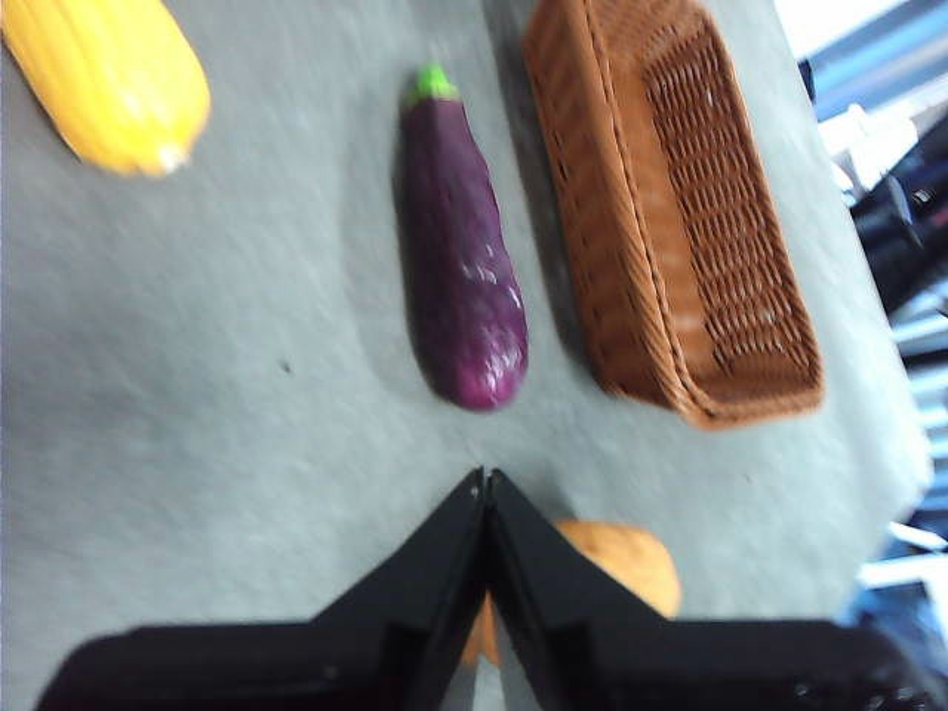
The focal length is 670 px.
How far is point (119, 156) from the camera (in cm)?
19.4
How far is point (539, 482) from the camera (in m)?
0.315
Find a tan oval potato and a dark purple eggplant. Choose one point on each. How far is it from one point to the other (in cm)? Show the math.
Tan oval potato: at (621, 554), depth ≈ 25.4 cm
Dark purple eggplant: at (461, 259), depth ≈ 27.0 cm
Gap in the image plane ≈ 12.9 cm
Depth gap = 27.0 − 25.4 = 1.6 cm
Total distance = √(gap in the image plane² + depth gap²) = √(12.9² + 1.6²) = 13.0 cm
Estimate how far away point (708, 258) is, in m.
0.469
